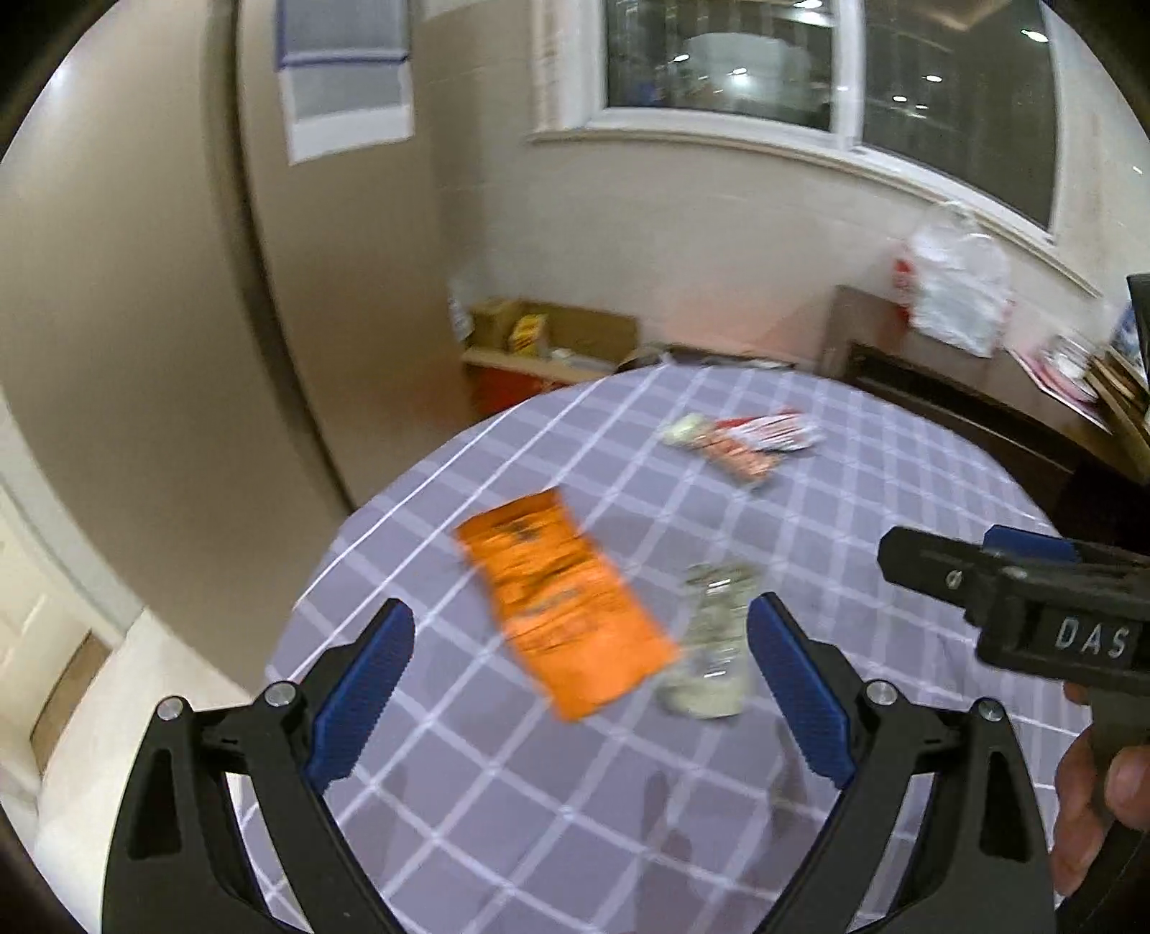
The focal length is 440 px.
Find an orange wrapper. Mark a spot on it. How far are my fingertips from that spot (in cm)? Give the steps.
Where the fingertips would meet: pixel (577, 595), depth ~ 13.1 cm
Orange wrapper: pixel (568, 614), depth ~ 18.8 cm
Forward = object depth - fingertip depth = 18.8 - 13.1 = 5.7 cm
Right of the fingertips ~ -0.4 cm
Down from the fingertips ~ 2.4 cm
Total distance = sqrt(forward**2 + right**2 + down**2) = sqrt(5.7**2 + (-0.4)**2 + 2.4**2) = 6.2 cm
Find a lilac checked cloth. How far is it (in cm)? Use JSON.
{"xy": [489, 815], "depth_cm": 12.6}
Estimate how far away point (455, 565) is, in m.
0.213
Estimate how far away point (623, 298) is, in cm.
117.6
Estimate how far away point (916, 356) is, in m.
0.573
